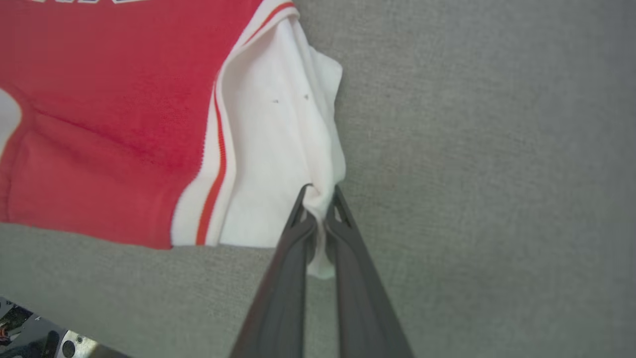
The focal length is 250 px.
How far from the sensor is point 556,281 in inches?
5.77

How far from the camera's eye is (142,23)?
157 mm

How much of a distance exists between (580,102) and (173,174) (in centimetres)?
28.2

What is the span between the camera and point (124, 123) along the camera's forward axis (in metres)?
0.155

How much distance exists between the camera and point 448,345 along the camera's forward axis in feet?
0.478

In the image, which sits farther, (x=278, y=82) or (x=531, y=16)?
(x=531, y=16)

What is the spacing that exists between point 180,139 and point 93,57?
85 millimetres

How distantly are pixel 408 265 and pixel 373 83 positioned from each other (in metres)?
0.118

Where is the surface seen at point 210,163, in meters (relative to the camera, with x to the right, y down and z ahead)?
(-0.066, -0.008, 0.150)

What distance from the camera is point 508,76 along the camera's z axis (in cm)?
16.0

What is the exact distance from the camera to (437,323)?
147 mm

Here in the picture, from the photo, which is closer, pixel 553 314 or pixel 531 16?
pixel 553 314

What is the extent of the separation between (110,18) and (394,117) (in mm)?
205

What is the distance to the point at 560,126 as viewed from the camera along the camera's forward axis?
15.7 centimetres

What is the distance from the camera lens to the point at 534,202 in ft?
0.496

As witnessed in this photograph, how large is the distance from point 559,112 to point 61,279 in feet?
1.180

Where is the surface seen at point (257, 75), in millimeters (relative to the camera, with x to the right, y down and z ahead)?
(-37, -62, 147)

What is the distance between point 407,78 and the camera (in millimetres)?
158

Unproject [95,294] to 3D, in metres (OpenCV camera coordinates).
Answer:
(-0.148, 0.079, 0.154)

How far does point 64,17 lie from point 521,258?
348 mm
